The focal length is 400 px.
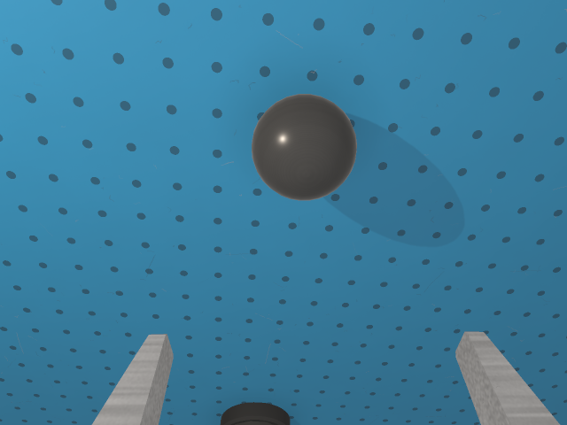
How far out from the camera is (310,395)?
1.580ft

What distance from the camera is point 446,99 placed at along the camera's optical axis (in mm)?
269

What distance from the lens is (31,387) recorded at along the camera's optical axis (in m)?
0.464

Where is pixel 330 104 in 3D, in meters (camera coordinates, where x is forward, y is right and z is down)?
(0.234, 0.027, -0.064)

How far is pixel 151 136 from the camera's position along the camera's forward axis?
11.11 inches

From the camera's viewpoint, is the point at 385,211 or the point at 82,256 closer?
the point at 385,211

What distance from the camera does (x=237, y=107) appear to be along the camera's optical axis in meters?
0.271

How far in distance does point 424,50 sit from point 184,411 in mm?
483

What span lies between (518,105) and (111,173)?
0.297 m

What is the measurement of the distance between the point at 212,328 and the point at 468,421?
373 mm

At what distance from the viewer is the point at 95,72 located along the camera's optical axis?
0.256 metres

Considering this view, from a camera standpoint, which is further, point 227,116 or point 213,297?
point 213,297

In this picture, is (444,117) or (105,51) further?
(444,117)

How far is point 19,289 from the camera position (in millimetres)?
369

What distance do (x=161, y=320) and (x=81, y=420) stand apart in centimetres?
23.7

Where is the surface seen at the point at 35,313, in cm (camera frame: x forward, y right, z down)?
(38.9, -24.4, 10.0)

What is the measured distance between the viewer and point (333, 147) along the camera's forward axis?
8.78 inches
